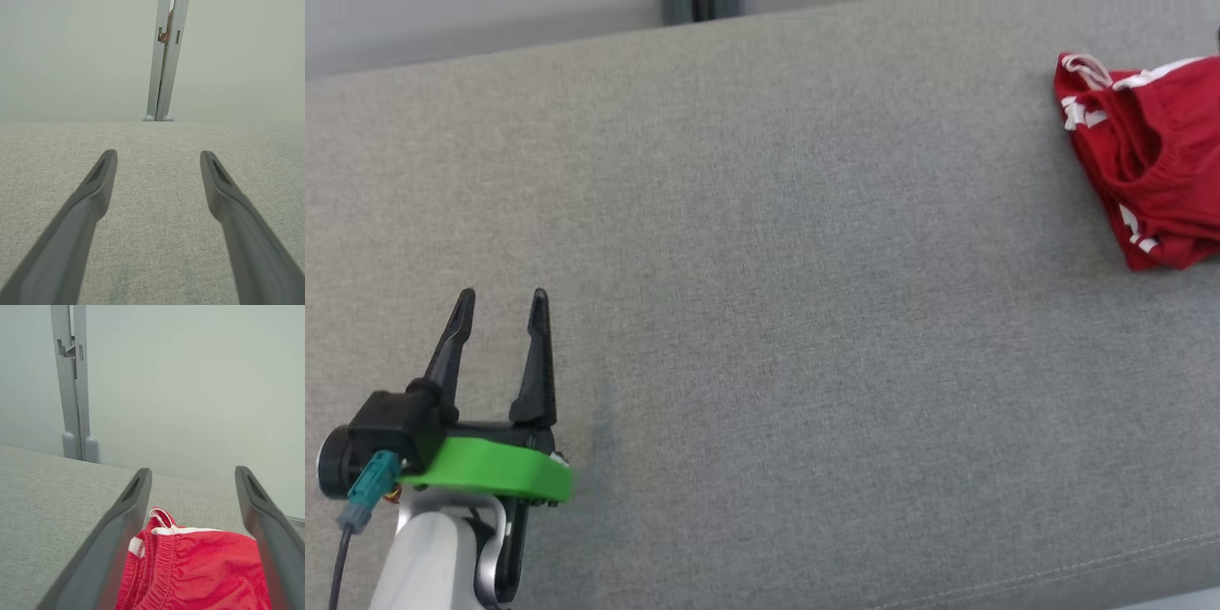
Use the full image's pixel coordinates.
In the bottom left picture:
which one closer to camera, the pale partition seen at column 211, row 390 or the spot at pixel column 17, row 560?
the spot at pixel column 17, row 560
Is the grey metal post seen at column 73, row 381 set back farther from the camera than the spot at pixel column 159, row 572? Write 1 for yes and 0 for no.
1
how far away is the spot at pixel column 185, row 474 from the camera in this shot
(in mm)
714 millimeters
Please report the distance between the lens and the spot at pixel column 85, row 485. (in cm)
34.6 centimeters
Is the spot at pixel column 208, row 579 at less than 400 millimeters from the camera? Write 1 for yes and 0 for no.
1
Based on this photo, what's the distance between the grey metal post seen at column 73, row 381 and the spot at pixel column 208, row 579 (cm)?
56.1 centimeters
